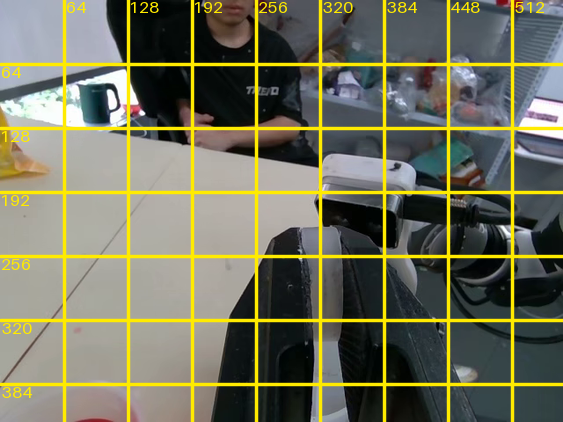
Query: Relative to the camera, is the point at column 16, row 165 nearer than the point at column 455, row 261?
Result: nope
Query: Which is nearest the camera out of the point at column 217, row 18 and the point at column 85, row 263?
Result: the point at column 85, row 263
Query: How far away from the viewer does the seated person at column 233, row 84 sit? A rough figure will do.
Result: about 99 centimetres
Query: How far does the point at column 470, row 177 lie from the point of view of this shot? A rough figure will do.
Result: about 166 centimetres
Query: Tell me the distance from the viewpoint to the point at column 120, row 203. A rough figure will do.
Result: about 49 centimetres
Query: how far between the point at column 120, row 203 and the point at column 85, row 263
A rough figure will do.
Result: about 13 centimetres
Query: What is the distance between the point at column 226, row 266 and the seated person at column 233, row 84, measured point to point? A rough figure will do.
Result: about 72 centimetres
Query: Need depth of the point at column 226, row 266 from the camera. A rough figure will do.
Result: about 42 centimetres
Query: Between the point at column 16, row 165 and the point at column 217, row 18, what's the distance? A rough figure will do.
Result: about 65 centimetres
